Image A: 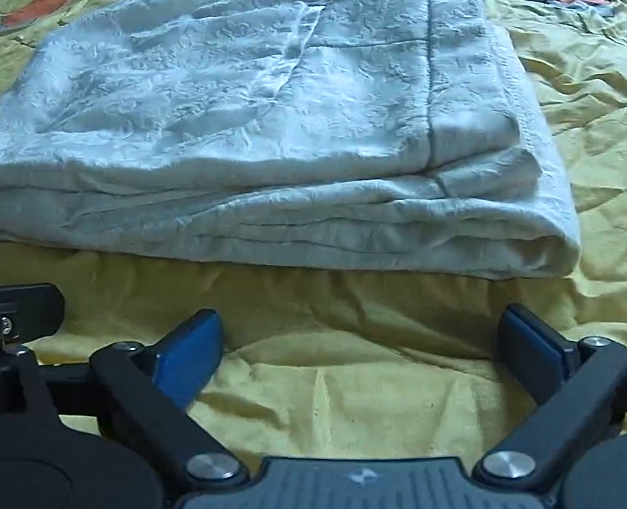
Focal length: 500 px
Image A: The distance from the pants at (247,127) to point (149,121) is 4.9 cm.
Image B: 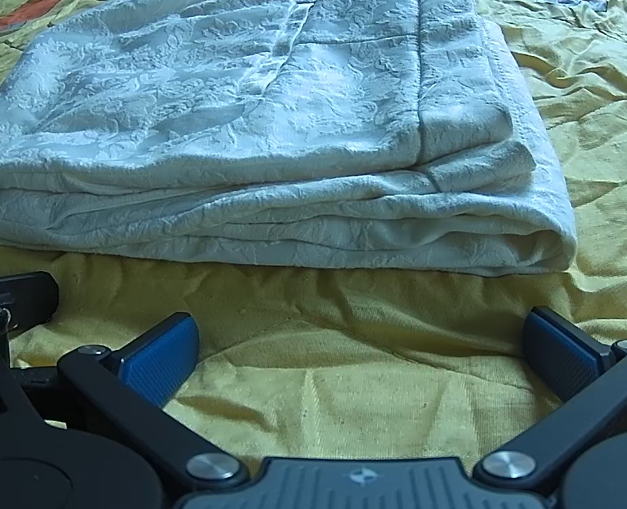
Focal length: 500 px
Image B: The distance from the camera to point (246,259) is 17.0 cm.
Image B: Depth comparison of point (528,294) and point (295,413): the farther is point (528,294).
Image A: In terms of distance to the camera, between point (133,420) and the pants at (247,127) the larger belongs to the pants at (247,127).
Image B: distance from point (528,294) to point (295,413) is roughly 8.4 cm
